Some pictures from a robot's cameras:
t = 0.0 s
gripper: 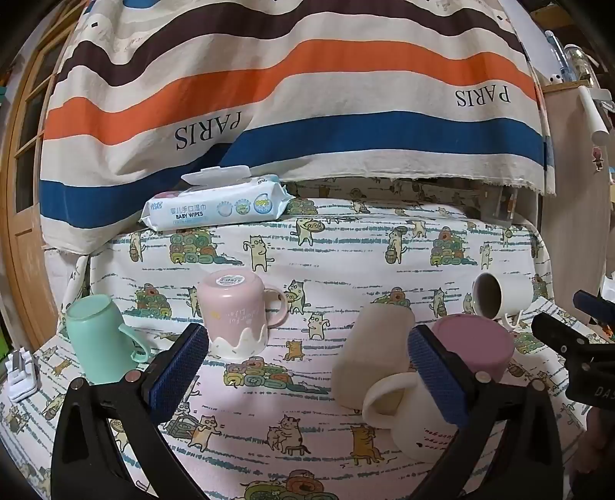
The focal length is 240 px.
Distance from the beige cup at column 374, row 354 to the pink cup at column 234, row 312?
About 15.1 centimetres.
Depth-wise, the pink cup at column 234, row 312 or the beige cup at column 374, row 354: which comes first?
The beige cup.
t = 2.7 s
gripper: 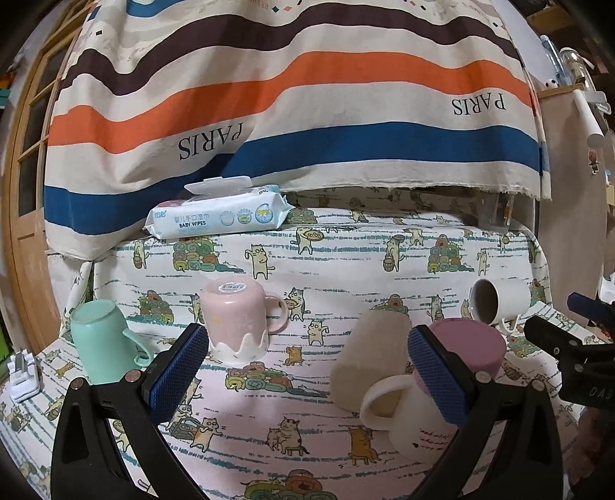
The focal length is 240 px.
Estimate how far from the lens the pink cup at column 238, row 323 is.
About 25.2 centimetres.
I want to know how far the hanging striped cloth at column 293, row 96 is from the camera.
About 30.5 centimetres.
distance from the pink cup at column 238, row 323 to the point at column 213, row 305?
About 3.6 centimetres.
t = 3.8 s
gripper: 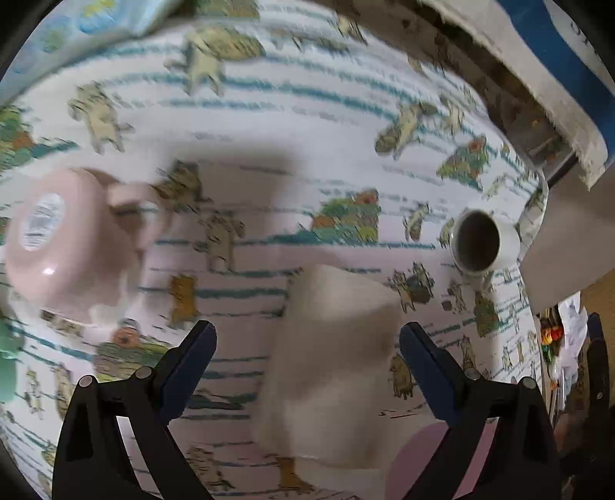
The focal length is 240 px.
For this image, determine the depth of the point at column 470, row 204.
About 24.8 centimetres.
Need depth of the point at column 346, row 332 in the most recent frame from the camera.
About 12.5 centimetres.
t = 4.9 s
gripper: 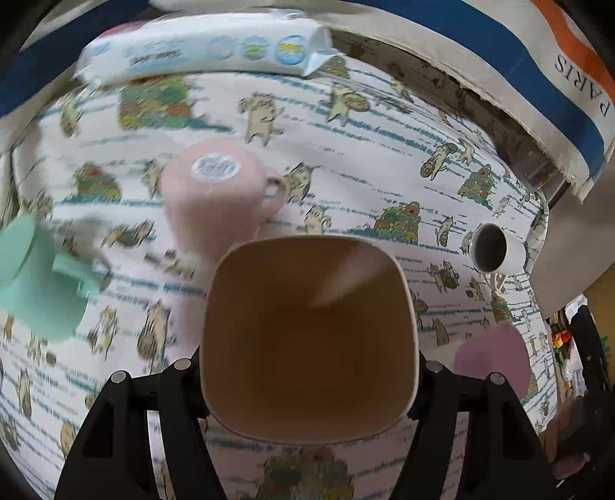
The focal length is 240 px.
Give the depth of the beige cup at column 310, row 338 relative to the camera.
About 13.3 centimetres.
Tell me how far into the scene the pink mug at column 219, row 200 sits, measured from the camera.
About 14.4 centimetres.
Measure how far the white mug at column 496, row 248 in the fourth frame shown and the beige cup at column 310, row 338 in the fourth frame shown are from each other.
About 36.0 centimetres.
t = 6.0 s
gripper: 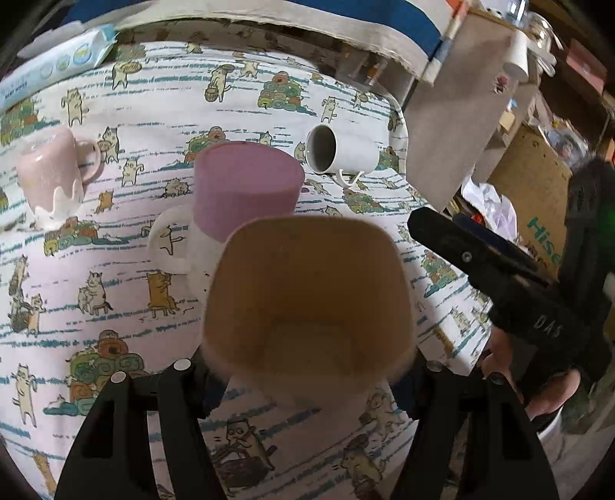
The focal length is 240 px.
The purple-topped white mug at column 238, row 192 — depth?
About 10.1 centimetres.
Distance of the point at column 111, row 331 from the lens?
About 12.3 centimetres.
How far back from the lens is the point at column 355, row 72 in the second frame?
About 29.3 centimetres.
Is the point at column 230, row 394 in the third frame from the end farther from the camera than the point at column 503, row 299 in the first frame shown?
No.
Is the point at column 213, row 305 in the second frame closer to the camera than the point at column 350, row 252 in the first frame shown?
Yes.
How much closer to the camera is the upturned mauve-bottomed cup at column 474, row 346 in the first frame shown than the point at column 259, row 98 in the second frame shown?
22.9 centimetres.
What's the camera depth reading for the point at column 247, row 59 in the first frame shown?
About 27.5 centimetres.
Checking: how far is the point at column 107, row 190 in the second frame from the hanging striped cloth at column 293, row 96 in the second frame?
About 31.1 centimetres.
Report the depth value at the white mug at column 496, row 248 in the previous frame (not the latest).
About 29.8 centimetres.
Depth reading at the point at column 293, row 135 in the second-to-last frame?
About 19.1 centimetres.
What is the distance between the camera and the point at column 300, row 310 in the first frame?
About 34.0 centimetres.
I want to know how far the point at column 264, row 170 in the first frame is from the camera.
About 36.4 centimetres.
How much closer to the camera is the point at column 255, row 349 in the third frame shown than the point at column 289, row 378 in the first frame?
6.9 centimetres.
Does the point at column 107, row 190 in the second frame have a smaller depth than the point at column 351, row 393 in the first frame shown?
No.
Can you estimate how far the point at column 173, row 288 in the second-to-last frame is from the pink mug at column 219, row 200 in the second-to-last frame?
About 9.2 centimetres.
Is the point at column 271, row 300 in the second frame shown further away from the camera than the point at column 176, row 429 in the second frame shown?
Yes.
